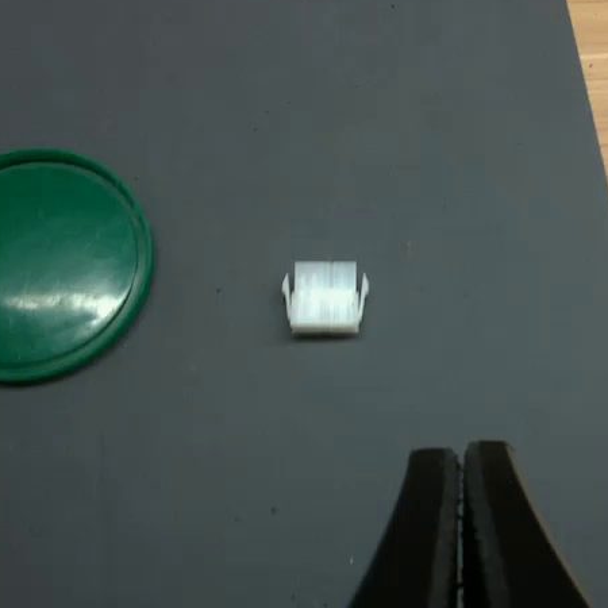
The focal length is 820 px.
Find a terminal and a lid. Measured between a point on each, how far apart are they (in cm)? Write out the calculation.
Terminal: at (326, 297), depth ≈ 29.6 cm
Lid: at (56, 264), depth ≈ 29.7 cm
Offset in the image plane ≈ 9.8 cm
Depth offset = 29.7 - 29.6 = 0.1 cm
Distance = sqrt(offset in the image plane^2 + depth offset^2) = sqrt(9.8^2 + 0.1^2) = 9.8 cm
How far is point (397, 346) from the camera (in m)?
0.30
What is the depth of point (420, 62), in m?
0.34
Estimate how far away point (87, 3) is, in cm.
34.6
